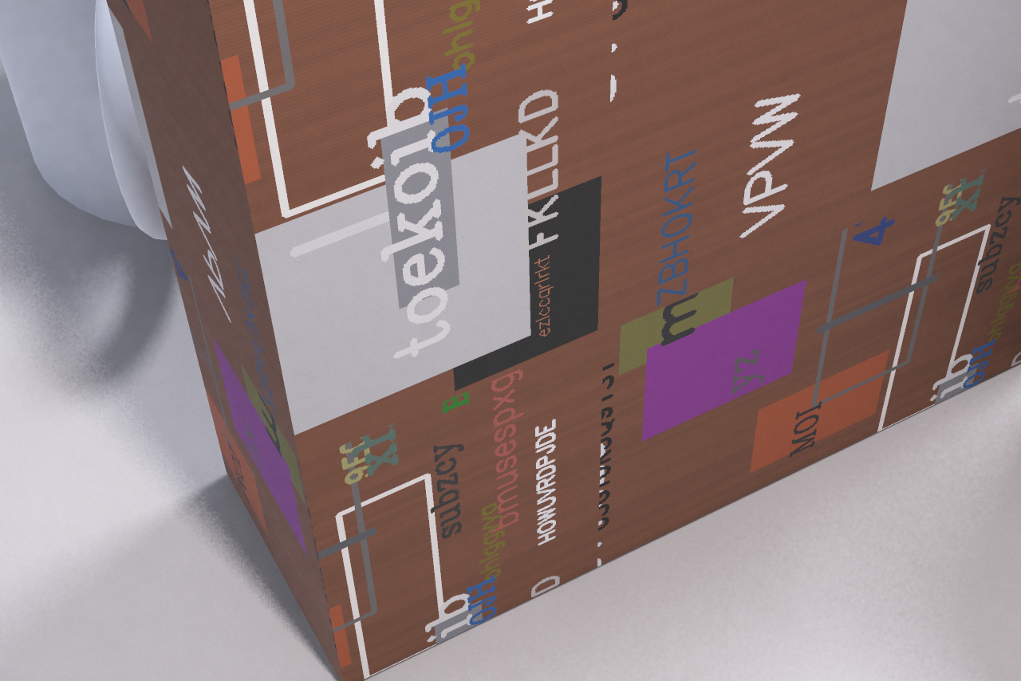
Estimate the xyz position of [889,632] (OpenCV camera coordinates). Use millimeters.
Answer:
(67, 51, 281)

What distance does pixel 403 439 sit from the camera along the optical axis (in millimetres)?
237

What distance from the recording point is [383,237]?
8.14 inches

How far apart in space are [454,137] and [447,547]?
0.09 metres

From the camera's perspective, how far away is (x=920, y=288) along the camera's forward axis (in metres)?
0.28

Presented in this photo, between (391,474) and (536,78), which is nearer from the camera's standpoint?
(536,78)

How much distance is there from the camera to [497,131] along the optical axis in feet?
0.67

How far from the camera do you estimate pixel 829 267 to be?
264 millimetres

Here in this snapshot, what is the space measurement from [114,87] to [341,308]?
0.10 metres

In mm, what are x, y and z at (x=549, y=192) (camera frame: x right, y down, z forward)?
(5, -20, 217)

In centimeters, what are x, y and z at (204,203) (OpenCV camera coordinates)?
(-4.2, -1.9, 21.8)

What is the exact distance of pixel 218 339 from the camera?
0.25 m

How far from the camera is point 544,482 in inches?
10.38

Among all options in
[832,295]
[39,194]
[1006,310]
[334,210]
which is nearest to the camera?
[334,210]

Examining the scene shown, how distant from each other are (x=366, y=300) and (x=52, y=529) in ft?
0.39

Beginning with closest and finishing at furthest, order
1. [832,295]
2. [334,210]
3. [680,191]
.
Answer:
[334,210] → [680,191] → [832,295]

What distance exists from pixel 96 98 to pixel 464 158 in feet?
0.49

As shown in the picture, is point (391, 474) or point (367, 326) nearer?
point (367, 326)

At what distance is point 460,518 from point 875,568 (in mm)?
82

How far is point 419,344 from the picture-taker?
22.5 cm

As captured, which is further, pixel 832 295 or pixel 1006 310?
pixel 1006 310

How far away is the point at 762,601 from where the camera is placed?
28.6cm

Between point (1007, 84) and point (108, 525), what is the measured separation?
0.18 metres
